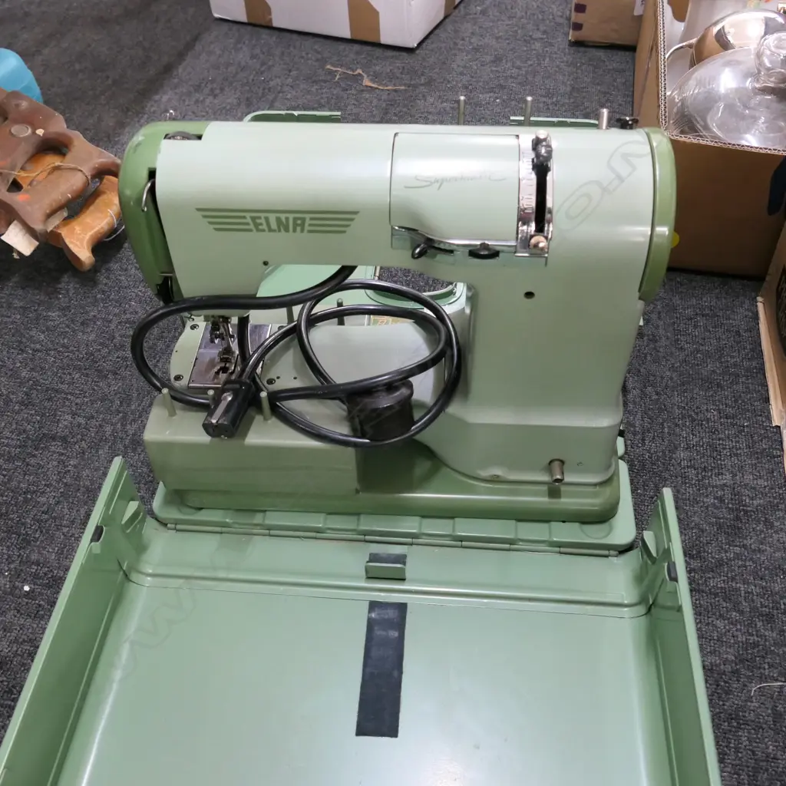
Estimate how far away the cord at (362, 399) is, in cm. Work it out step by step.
Endpoints: (130, 352), (462, 352)
Actual span ≈ 22.0 cm
Apparent span = 462 − 130 = 332 px
Focal length ≈ 970 px
Distance from the camera = focal length × actual span ÷ apparent span = 970 × 22.0 ÷ 332 = 64.3 cm
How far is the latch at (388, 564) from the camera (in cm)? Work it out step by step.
Endpoints: (364, 566), (405, 568)
Actual span ≈ 2.8 cm
Apparent span = √((405 − 364)² + (568 − 566)²) = 41 px
Distance from the camera = focal length × actual span ÷ apparent span = 970 × 2.8 ÷ 41 = 66.2 cm
